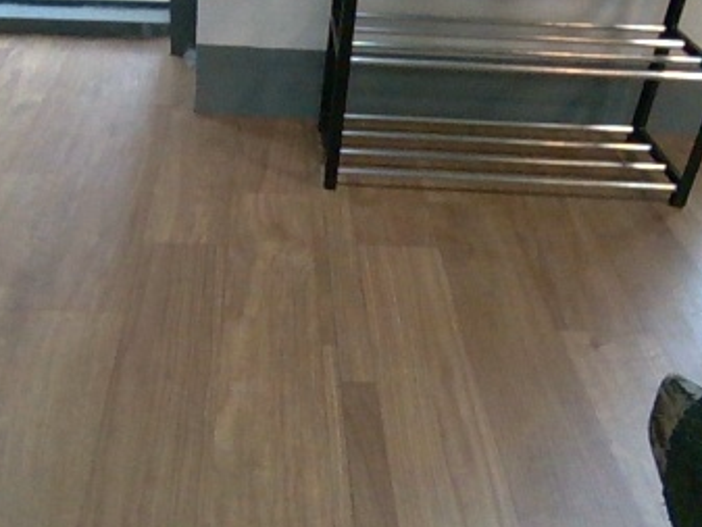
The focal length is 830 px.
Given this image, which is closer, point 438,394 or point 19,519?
point 19,519

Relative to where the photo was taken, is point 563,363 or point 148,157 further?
point 148,157

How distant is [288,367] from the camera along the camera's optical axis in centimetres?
84.4

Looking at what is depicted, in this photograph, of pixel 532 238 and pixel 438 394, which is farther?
pixel 532 238

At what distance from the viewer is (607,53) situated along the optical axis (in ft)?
4.485

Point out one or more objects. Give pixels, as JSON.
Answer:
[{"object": "shoe rack", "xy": [536, 38]}]

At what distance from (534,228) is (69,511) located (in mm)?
698

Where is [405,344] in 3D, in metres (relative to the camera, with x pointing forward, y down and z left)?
(0.897, 0.084, -0.054)

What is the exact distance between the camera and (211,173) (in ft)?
3.829

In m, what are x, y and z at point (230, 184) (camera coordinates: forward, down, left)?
(1.149, -0.111, 0.170)

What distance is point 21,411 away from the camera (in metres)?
0.751

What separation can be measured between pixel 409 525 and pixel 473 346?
0.811ft

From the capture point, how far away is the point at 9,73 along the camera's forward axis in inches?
55.35

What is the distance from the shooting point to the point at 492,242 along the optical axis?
108.5 cm

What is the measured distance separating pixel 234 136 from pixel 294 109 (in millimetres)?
151

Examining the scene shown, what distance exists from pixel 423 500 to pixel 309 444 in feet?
0.363

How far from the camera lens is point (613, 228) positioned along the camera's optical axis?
1.145m

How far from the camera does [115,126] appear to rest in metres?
1.268
